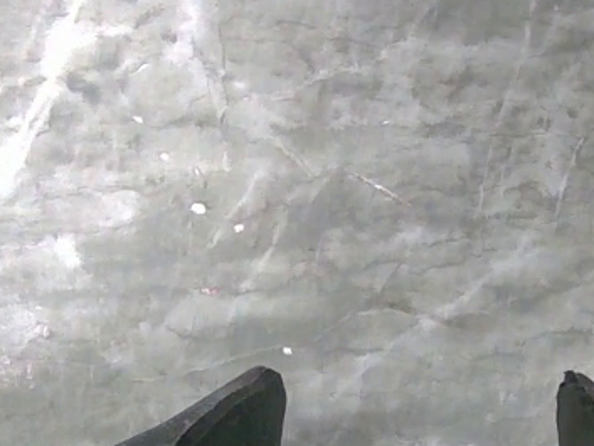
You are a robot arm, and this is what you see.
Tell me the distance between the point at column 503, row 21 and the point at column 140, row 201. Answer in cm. 10.6 cm
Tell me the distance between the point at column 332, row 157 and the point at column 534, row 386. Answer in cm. 8.9 cm
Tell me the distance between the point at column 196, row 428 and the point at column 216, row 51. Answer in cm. 11.2 cm
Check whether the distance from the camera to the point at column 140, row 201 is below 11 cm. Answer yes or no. no
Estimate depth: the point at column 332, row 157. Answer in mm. 197 mm
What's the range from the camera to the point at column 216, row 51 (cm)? 19.5 cm
